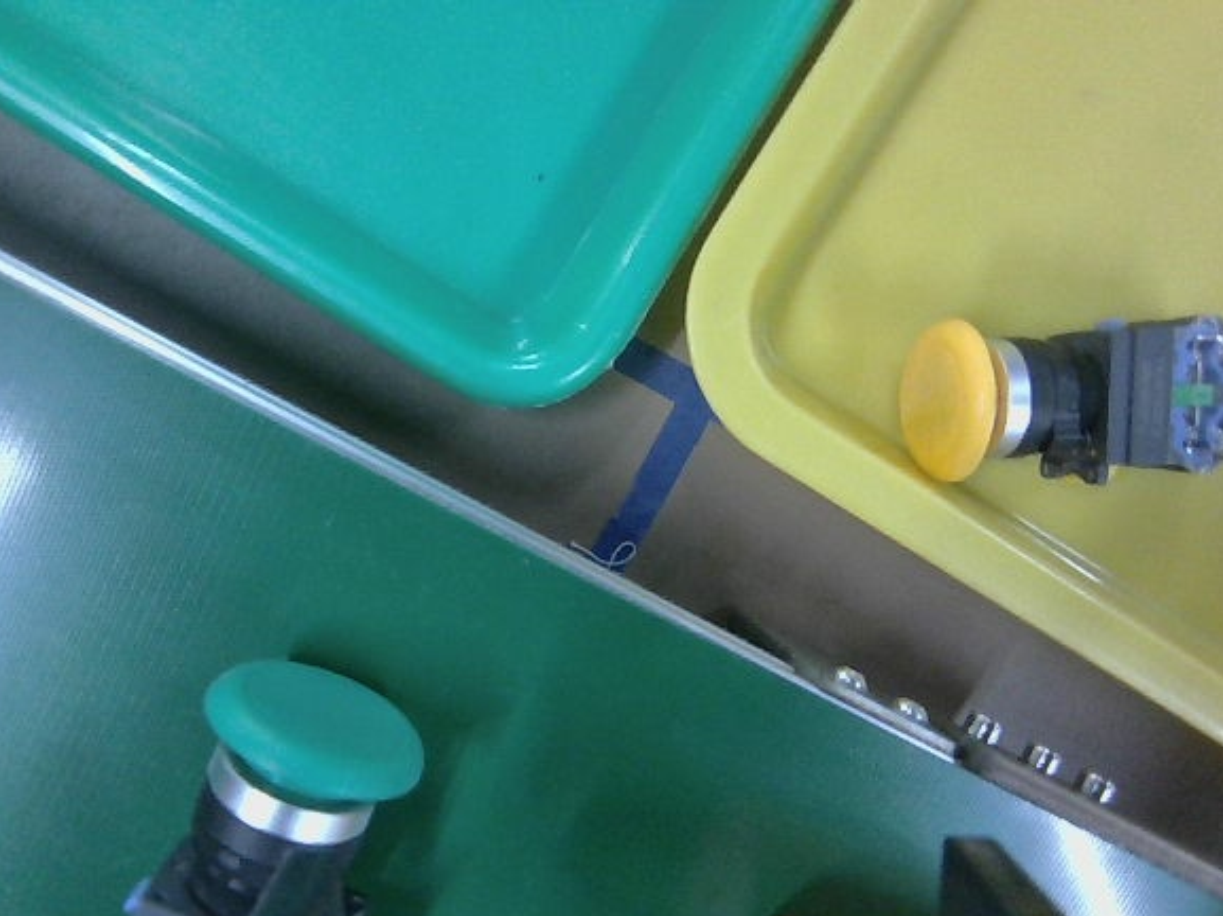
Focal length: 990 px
longest dimension the green button near (314, 732)
Report lengths in inches. Format: JSON
Answer:
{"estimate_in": 1.5}
How far into the scene is the green button near (314, 732), counting from the camera in inches? Format: JSON
Answer:
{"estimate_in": 6.6}
Estimate the distance that separates the yellow button near (950, 397) and the green button near (314, 732). Report lengths in inches. Format: JSON
Answer:
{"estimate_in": 6.2}
how far away is the yellow button near (950, 397) from the camera in this shot
Report lengths in inches. Format: JSON
Answer:
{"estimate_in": 9.0}
